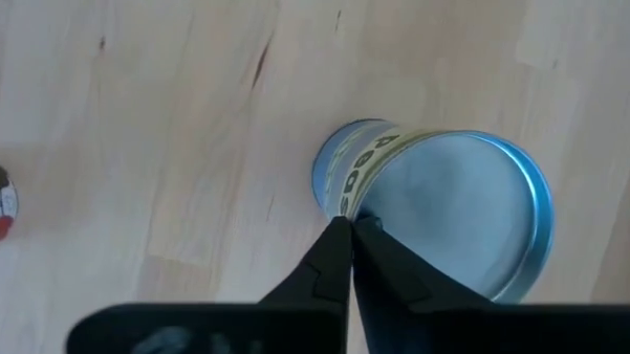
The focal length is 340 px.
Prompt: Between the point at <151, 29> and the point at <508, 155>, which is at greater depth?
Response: point at <151, 29>

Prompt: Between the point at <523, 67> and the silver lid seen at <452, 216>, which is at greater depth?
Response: point at <523, 67>

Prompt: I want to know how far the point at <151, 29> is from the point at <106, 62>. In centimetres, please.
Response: 3.1

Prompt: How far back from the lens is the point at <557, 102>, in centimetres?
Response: 20.5

